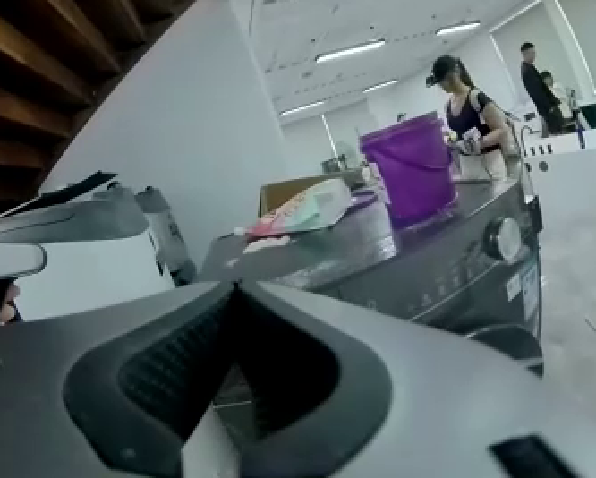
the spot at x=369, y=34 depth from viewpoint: 336 cm.
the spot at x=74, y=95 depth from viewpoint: 107 cm.
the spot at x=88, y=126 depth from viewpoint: 132 cm.
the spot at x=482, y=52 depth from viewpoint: 372 cm.
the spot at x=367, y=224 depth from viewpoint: 54 cm.
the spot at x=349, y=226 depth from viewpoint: 56 cm.
